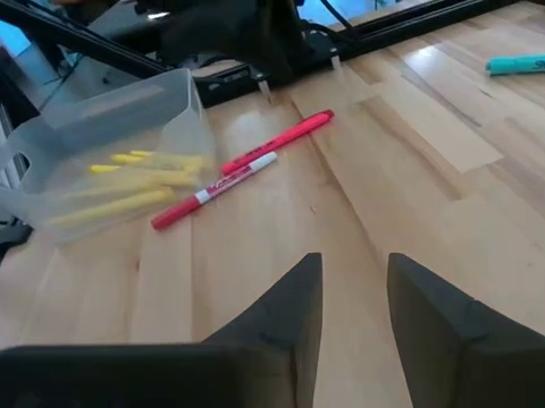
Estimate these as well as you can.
From the camera's view, does the gripper sit left or right of the red-pink marker at x=319, y=119?
Answer:
right
Looking at this shot, are the fingertips on the right side of the yellow marker at x=145, y=198?
Answer:
Yep.
In the image, should the yellow marker at x=145, y=198 move up or down to reach the red-pink marker at x=319, y=119?
Answer:
up
